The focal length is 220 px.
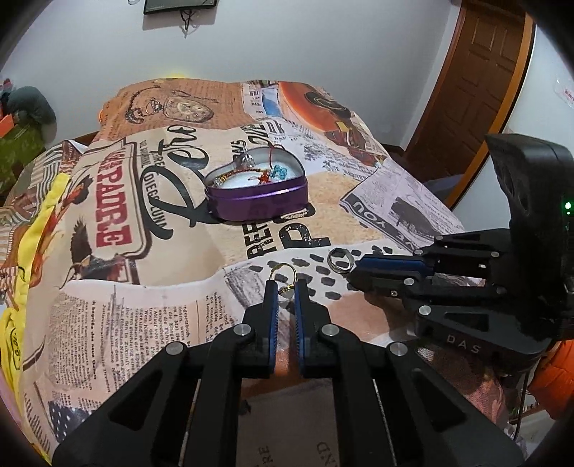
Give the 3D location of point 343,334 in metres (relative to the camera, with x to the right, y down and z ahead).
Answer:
(0.021, 0.039, 0.076)

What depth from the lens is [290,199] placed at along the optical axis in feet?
0.645

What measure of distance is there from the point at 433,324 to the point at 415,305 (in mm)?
19

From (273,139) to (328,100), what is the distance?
17.06 inches

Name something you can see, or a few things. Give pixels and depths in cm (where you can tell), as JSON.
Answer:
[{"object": "wooden door", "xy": [481, 72]}, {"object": "purple heart-shaped tin", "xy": [257, 196], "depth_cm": 18.7}, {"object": "bedspread", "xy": [144, 295], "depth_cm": 14.1}, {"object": "gold ring", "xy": [282, 272]}]

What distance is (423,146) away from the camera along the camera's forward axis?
170.5 cm

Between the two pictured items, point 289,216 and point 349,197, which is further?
point 349,197

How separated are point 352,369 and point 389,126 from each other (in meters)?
2.212

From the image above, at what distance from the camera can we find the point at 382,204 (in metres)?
0.278

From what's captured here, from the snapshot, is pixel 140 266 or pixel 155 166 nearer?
pixel 140 266

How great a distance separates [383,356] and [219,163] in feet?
0.858

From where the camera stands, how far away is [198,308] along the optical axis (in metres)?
0.145

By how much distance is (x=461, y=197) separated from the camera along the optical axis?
3.143 feet

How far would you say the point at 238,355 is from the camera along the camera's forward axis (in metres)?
0.069

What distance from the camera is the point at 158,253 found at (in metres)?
0.173

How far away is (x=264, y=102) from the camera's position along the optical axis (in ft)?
1.970

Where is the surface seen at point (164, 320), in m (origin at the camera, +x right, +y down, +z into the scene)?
(-0.088, 0.063, 0.131)

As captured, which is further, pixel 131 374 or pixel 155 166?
pixel 155 166
